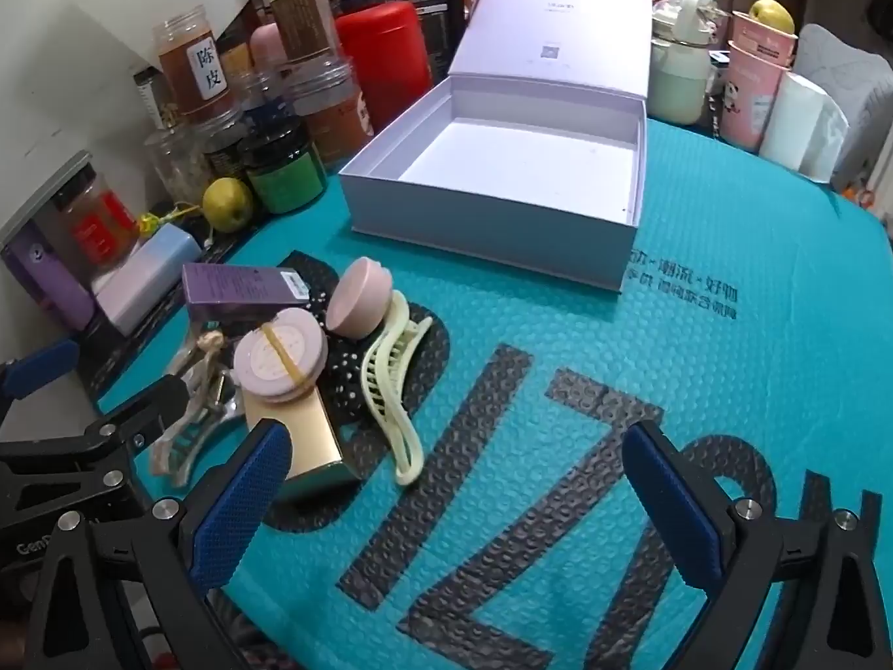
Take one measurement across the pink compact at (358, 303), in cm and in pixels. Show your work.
Actual span ≈ 4.7 cm
Endpoints: (344, 336), (376, 262)
Span in pixels = sqrt((376 - 344)^2 + (336 - 262)^2) = 81 px
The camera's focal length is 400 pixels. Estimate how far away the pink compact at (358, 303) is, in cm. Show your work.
Distance = focal length * actual span / span in pixels = 400 * 4.7 / 81 = 23.2 cm
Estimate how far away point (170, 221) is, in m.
0.355
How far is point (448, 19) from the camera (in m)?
0.432
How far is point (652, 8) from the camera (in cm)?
34.9
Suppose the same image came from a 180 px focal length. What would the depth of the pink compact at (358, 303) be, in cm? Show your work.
Distance = focal length * actual span / span in pixels = 180 * 4.7 / 81 = 10.4 cm
